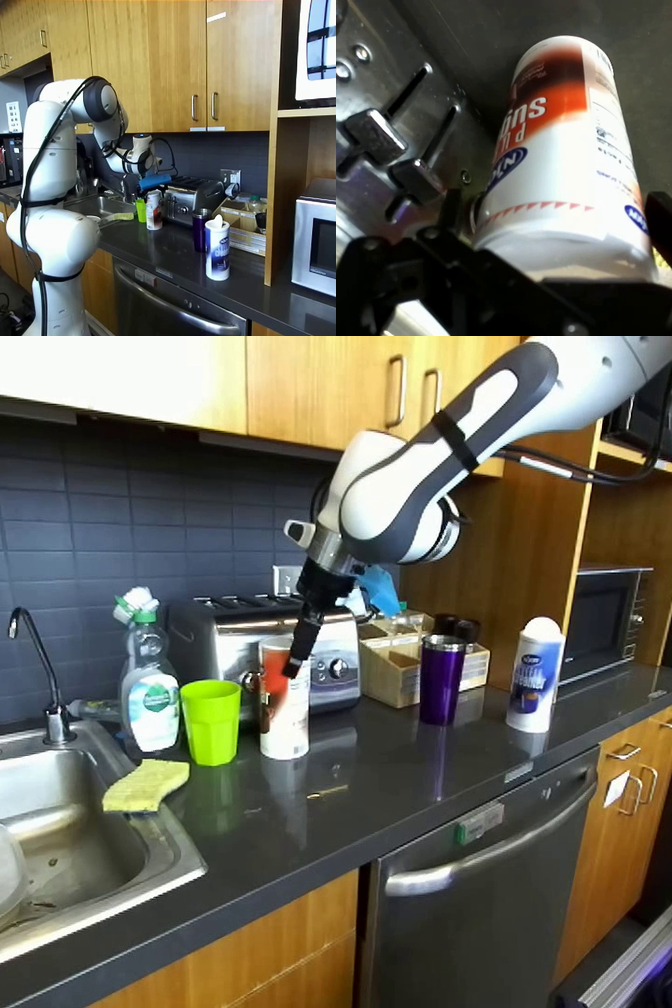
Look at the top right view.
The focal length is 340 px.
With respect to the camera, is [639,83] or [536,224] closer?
[536,224]

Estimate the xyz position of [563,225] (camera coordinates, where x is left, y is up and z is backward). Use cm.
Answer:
(-2.0, -2.0, -12.0)

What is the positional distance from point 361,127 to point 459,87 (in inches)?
4.57

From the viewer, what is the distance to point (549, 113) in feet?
0.56

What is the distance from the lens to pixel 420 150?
20.2 centimetres

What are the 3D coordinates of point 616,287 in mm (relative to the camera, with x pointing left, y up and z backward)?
(-31, -33, -96)

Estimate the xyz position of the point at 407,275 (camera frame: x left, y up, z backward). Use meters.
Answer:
(0.032, -0.035, -0.110)

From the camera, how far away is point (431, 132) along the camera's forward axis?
214 millimetres

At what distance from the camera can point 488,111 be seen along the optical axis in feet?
1.01

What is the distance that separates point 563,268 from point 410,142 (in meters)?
0.12

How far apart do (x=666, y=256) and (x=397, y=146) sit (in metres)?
0.13

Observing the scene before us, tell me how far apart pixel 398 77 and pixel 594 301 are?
16.8 centimetres

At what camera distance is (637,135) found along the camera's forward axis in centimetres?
30.4

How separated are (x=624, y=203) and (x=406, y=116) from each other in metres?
0.13

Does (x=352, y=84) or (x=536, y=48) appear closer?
(x=352, y=84)

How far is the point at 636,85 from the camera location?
274 millimetres

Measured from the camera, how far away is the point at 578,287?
9.5 cm

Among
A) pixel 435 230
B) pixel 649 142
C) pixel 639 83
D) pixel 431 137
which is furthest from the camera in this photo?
pixel 649 142

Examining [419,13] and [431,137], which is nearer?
[431,137]

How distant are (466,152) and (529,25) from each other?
10.6cm

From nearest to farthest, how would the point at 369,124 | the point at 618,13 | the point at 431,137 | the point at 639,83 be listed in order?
the point at 369,124, the point at 431,137, the point at 618,13, the point at 639,83

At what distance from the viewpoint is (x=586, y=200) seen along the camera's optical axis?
128 millimetres

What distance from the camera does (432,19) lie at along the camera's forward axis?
0.26 metres
